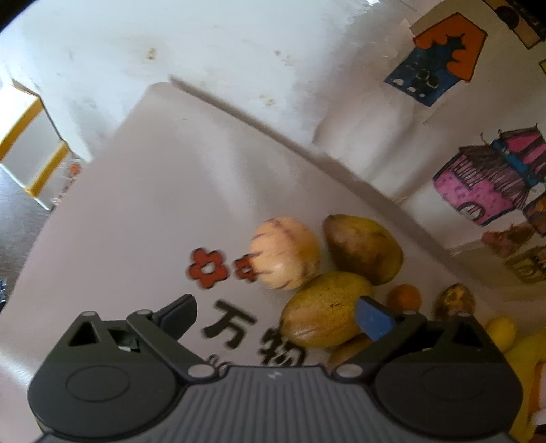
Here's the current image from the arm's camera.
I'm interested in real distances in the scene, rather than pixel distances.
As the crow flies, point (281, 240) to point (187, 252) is 75 millimeters.
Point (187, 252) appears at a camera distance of 186 millimeters.
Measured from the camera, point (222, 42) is 166 millimeters away.
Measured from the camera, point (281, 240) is 165 millimeters away.
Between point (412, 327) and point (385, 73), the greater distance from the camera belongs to point (385, 73).
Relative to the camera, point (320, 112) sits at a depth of 192 millimeters.
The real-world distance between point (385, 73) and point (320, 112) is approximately 68 millimeters.
